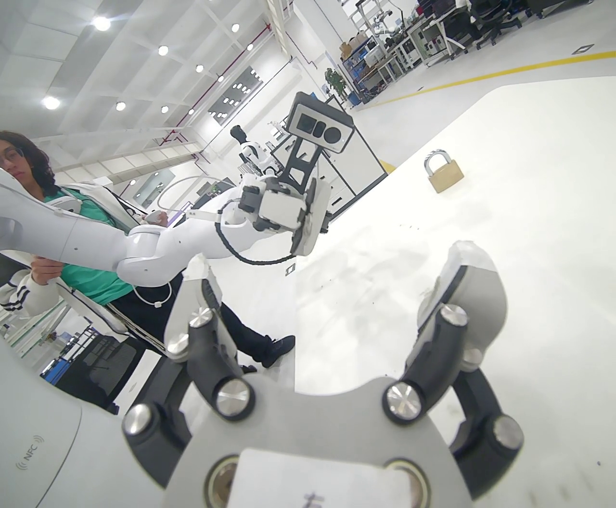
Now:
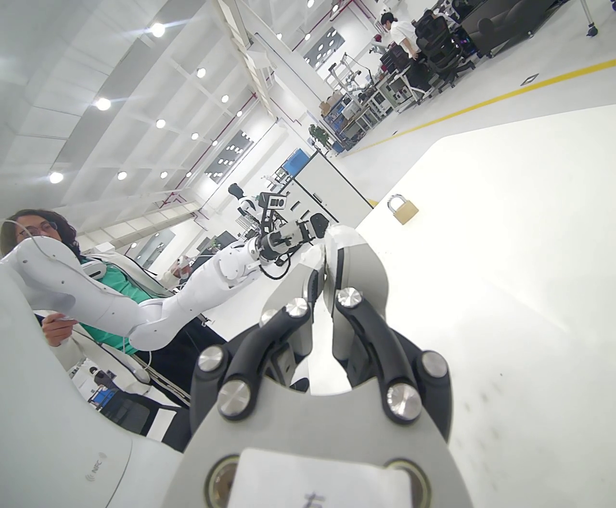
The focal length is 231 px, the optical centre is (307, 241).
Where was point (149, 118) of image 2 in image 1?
[151, 44]
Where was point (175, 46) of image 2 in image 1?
out of view
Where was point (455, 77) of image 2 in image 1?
[498, 34]
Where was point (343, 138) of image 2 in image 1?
[361, 89]
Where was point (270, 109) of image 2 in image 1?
[284, 45]
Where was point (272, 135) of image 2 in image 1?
[284, 77]
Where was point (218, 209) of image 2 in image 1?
[220, 153]
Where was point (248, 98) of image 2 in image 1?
[261, 30]
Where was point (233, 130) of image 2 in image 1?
[241, 66]
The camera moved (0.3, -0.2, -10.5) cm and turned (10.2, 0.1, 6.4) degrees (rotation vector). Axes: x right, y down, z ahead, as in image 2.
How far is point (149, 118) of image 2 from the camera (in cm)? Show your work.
Match in image 1: (151, 44)
Lens distortion: too large to triangulate
Estimated depth ≈ 392.4 cm
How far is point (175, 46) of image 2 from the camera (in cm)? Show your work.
Match in image 1: out of view, so can't triangulate
Estimated depth ≈ 331.7 cm
